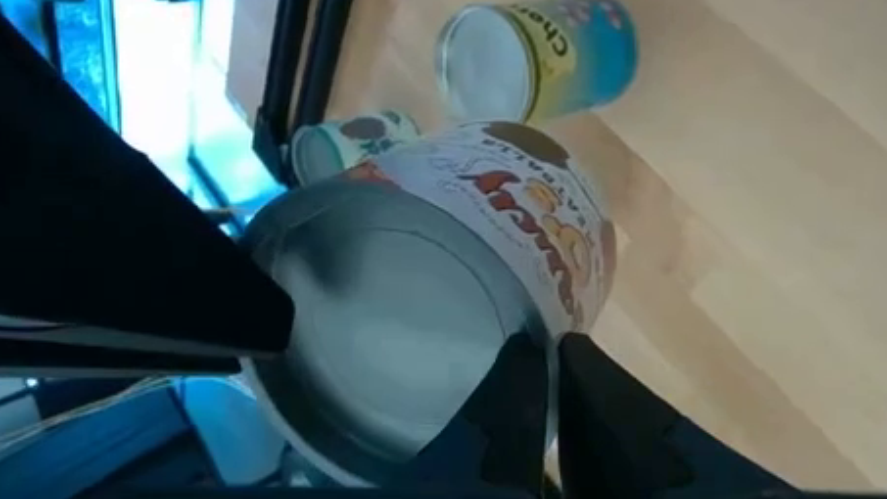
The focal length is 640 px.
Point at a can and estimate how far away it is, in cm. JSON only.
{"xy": [539, 55], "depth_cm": 31.4}
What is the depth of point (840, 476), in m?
0.36
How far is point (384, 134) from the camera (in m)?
0.51
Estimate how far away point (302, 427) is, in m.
0.13
